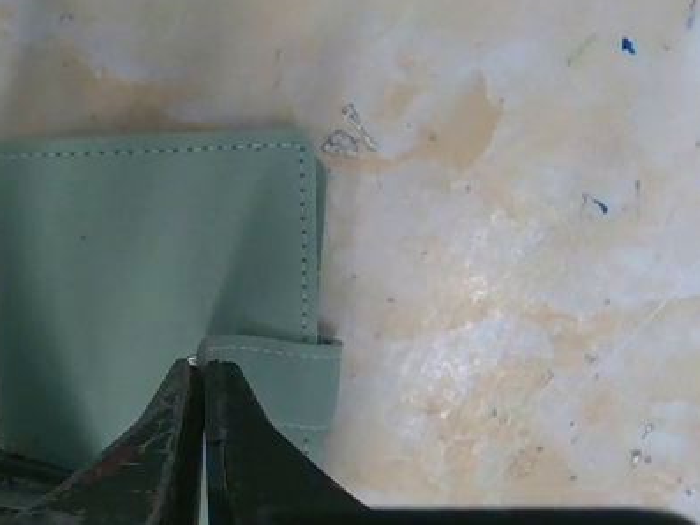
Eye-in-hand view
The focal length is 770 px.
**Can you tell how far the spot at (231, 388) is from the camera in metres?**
0.124 metres

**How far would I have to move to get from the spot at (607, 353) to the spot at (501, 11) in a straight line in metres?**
0.081 metres

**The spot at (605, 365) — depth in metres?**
0.187 metres

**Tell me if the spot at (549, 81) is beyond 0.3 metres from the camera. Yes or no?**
no

